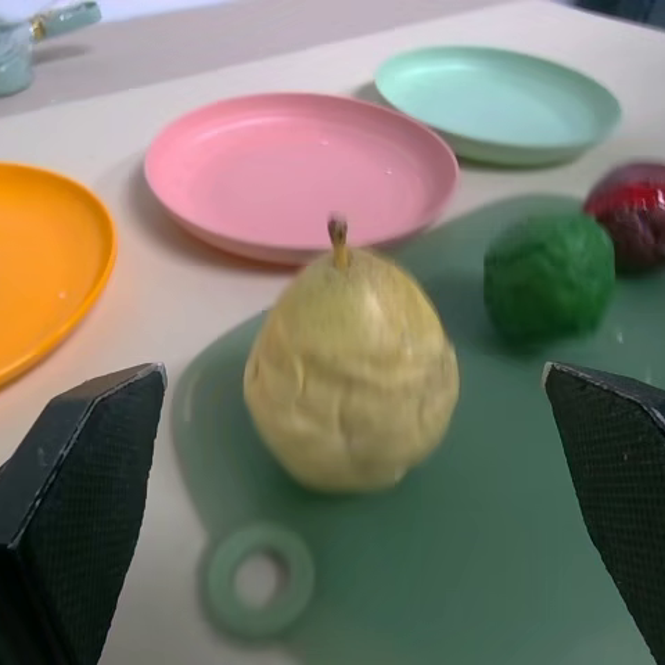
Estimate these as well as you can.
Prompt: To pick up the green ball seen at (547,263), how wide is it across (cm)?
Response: 5.1 centimeters

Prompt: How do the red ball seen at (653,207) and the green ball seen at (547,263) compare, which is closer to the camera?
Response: the green ball

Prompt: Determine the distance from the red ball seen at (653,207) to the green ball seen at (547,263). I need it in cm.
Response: 9.1 centimeters

